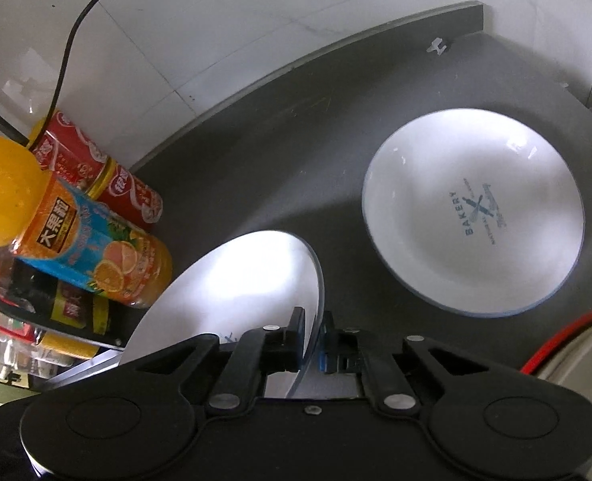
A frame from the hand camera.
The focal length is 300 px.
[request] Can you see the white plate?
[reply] Yep
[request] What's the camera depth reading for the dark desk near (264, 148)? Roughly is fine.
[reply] About 0.34 metres
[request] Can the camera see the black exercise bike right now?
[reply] Nope
